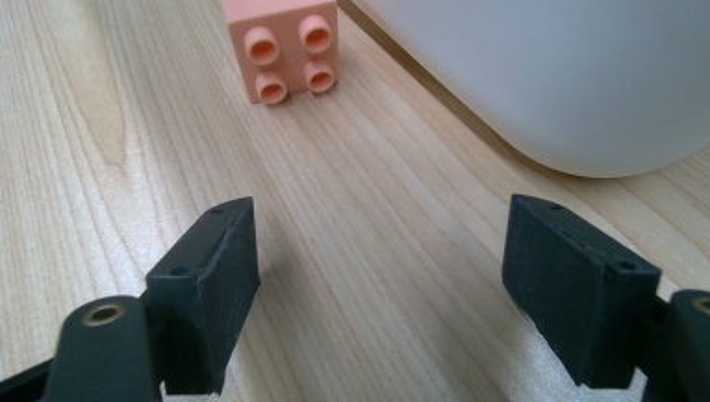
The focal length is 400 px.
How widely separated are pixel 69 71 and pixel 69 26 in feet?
0.09

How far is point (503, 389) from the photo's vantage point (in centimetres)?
9.4

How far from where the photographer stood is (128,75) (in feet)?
0.47

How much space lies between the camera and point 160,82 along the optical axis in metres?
0.14

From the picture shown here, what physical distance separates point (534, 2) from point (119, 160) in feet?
0.40

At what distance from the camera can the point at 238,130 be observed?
0.13m

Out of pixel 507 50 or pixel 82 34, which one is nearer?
pixel 507 50

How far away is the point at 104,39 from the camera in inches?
5.94

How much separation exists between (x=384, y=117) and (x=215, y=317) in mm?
90

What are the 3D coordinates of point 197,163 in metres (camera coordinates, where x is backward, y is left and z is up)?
(-0.123, 0.049, 0.011)

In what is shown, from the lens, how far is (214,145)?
127mm

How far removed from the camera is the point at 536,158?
0.374ft

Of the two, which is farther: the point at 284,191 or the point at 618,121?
the point at 284,191

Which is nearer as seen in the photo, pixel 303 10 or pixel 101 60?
pixel 303 10

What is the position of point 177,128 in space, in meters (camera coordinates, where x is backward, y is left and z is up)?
(-0.130, 0.058, 0.024)

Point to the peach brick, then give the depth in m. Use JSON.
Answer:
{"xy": [280, 37], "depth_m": 0.119}

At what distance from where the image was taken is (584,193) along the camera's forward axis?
0.12 m

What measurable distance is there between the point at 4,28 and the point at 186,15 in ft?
0.23
